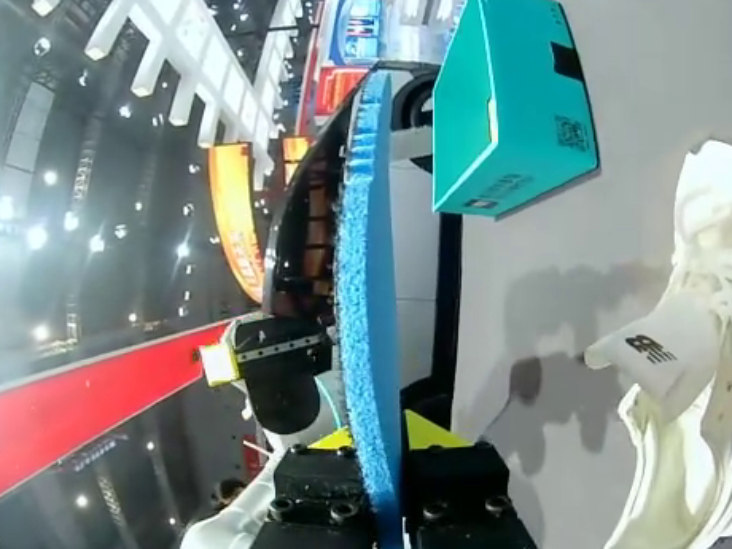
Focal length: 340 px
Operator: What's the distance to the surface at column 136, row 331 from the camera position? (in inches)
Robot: 176.3
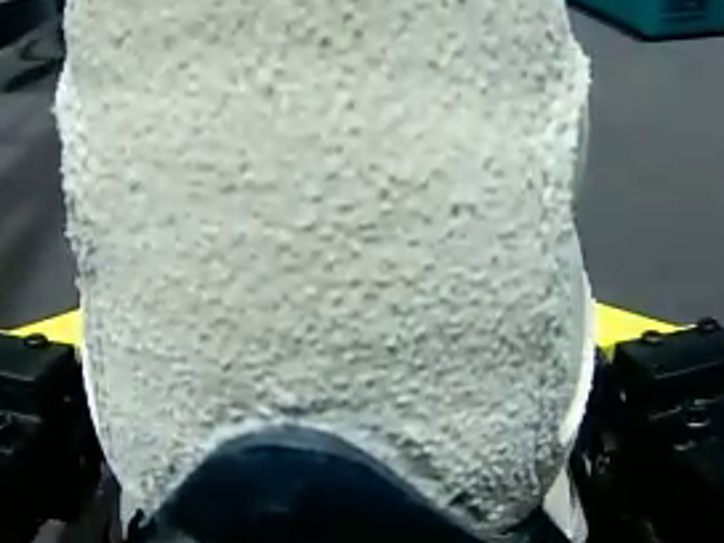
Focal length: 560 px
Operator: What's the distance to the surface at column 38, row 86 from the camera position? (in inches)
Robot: 14.8
